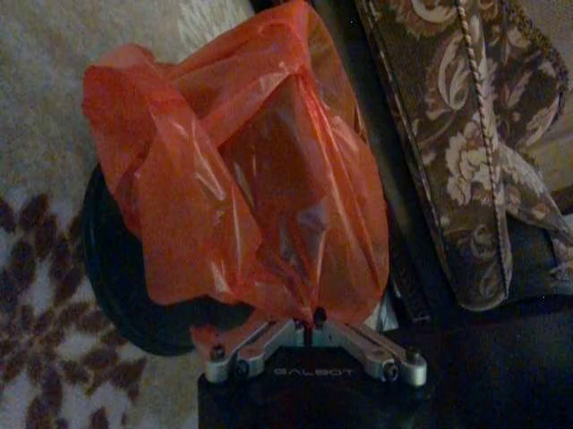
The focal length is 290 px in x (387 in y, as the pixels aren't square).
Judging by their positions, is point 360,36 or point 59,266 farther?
point 360,36

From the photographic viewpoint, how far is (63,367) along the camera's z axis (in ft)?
0.87

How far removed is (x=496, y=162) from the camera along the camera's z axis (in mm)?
773

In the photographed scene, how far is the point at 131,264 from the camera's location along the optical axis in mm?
328

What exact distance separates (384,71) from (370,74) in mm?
89

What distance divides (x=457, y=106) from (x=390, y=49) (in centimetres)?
20.4

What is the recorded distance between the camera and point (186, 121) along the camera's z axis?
162 mm

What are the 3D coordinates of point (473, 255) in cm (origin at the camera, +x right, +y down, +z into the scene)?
(58.4, 8.8, 93.1)

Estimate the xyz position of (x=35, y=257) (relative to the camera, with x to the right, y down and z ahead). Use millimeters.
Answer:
(-237, 27, 266)

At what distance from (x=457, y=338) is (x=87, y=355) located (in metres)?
0.69

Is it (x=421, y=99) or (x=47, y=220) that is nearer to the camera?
(x=47, y=220)

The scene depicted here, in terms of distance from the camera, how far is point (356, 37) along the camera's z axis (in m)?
0.70

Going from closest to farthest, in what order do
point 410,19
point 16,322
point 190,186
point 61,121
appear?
point 190,186, point 16,322, point 61,121, point 410,19

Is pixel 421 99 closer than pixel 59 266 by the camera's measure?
No

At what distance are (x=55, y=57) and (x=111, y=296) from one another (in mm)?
210

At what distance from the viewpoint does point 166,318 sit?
352 millimetres

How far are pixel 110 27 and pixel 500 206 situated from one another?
38.95 inches

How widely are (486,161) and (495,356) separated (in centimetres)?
38.5

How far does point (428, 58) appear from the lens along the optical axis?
635mm

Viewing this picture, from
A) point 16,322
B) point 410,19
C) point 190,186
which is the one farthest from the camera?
point 410,19

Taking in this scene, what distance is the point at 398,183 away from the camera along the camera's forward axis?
88.2cm

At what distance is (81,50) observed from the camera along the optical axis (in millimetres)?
348

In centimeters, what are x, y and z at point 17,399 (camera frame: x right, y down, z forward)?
(-22.5, 11.1, 23.7)
